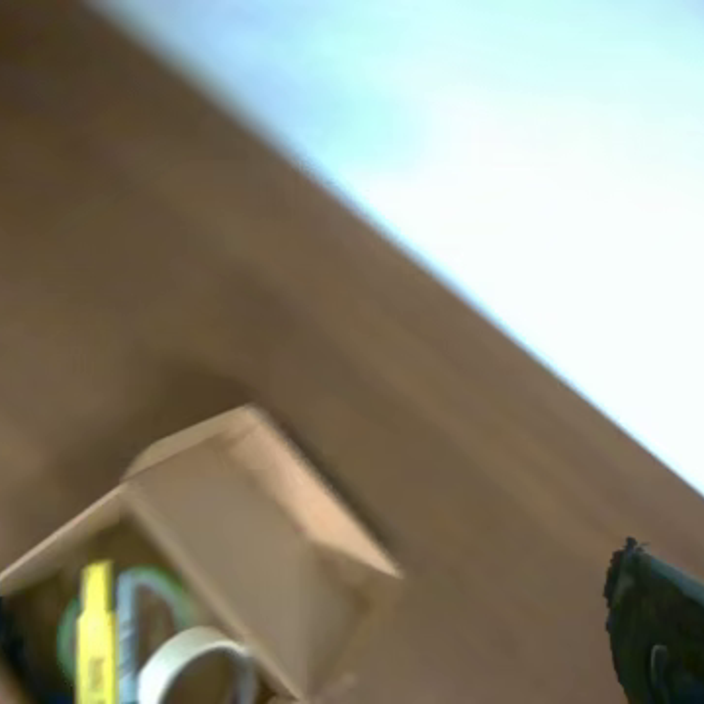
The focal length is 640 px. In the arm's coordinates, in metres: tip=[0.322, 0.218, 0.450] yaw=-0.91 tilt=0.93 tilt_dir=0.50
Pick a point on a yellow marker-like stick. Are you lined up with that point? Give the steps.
Yellow marker-like stick: pixel (96, 624)
Going straight down, the gripper lands at: (182, 657)
Error right in the picture ~ -0.059 m
Error up in the picture ~ 0.020 m
Picture right, in the arm's axes = (cos(yaw), sin(yaw)) = (cos(-0.91), sin(-0.91)) = (0.614, -0.790)
Picture up, in the arm's axes = (-sin(yaw), cos(yaw)) = (0.790, 0.614)
Move = error right * picture right + error up * picture up = -0.059 * (0.614, -0.790) + 0.020 * (0.790, 0.614) = (-0.020, 0.059) m
Goal = tip + move = (0.322, 0.218) + (-0.020, 0.059) = (0.302, 0.277) m
Length of the move = sqrt((-0.020)**2 + 0.059**2) = 0.062 m
Lined up (within 0.02 m)? 0.062 >= 0.02, so no
